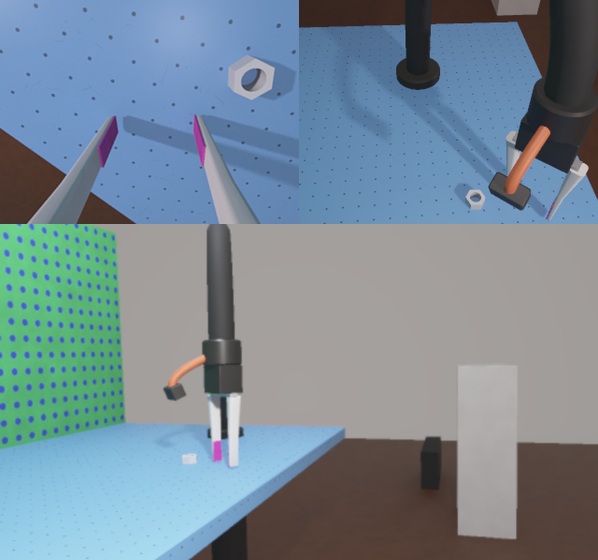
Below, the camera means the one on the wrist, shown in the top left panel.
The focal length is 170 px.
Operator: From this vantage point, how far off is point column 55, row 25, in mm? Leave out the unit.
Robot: 118
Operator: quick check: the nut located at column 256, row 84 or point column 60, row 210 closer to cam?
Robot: point column 60, row 210
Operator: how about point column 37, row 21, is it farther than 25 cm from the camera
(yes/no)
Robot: No
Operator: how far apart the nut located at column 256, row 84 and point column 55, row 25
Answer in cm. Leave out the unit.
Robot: 14.8
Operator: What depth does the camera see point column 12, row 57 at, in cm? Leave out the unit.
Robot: 13.4
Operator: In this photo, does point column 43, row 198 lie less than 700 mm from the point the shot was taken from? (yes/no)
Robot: No
